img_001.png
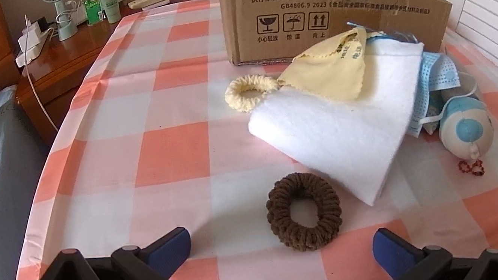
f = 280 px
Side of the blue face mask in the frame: right.
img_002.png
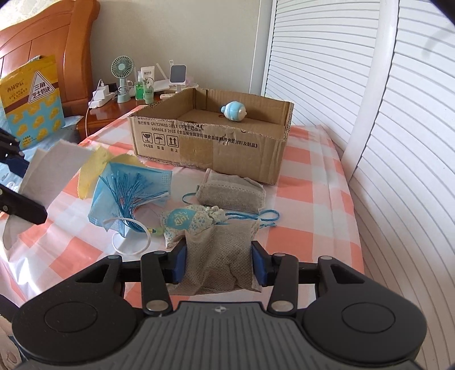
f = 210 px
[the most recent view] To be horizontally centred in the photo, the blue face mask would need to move right.
